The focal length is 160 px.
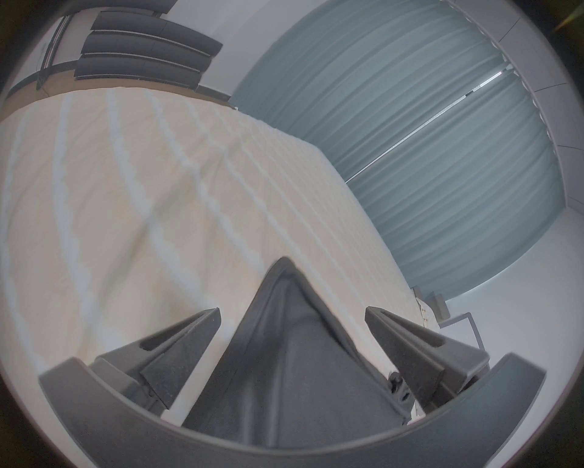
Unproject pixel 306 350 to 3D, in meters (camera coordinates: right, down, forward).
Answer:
(0.018, 0.135, 0.155)

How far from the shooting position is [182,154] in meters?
0.169

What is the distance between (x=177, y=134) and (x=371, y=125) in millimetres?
1406

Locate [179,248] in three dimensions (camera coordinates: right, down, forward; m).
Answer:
(-0.100, 0.013, 0.122)

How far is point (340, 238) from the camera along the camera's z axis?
1.337 ft

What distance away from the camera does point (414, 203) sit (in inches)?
43.78

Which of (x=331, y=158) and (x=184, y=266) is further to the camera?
(x=331, y=158)

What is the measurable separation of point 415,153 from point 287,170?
1256 millimetres

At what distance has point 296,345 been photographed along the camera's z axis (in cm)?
15.1

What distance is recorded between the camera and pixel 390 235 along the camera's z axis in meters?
1.296

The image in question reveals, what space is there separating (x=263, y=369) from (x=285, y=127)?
5.589 feet

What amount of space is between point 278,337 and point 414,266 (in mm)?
1679

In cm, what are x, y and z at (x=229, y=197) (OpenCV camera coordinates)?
(-8.2, -4.7, 19.8)

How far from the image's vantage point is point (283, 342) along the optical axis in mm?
140

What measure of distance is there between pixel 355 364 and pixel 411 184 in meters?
1.398

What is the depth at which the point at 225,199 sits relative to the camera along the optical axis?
7.50 inches

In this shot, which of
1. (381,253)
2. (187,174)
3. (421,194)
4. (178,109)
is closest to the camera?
(187,174)

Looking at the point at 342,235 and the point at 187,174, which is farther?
the point at 342,235

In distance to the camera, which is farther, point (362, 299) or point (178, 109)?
point (362, 299)

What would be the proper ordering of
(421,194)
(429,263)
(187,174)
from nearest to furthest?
1. (187,174)
2. (421,194)
3. (429,263)

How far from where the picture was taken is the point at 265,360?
0.119 m

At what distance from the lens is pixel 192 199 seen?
0.155m

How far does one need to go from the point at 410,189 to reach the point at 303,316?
141.7 centimetres
